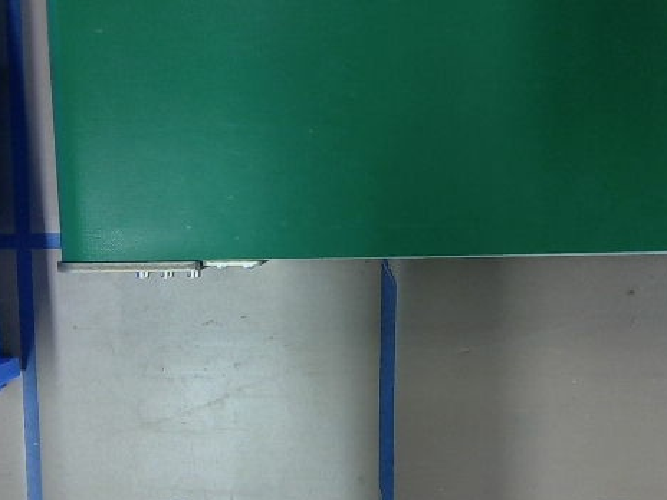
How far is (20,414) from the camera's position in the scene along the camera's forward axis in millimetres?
451

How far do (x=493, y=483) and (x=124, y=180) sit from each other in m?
0.310

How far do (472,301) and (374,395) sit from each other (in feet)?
0.300

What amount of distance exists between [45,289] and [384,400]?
238 millimetres

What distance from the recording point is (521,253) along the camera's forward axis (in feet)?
1.204

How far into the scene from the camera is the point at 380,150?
367 millimetres

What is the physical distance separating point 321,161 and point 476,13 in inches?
4.52

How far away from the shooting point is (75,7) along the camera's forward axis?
36.3 centimetres

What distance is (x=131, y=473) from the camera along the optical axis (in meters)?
0.453

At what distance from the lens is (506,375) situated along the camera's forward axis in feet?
1.456

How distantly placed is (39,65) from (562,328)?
0.381 meters

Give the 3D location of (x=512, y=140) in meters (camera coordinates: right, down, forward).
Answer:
(0.098, -0.060, 0.366)

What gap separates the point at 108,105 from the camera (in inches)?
14.48

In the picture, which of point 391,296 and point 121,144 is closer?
point 121,144

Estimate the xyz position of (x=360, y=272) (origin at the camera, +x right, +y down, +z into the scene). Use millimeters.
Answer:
(18, 15, 441)

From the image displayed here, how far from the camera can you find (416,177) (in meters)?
0.368

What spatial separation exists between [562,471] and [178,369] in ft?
0.887

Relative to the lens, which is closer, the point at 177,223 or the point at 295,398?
the point at 177,223

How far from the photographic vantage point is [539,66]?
0.365 meters

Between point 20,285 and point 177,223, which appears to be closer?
point 177,223

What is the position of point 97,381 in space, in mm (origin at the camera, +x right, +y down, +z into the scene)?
(-159, 89, 449)
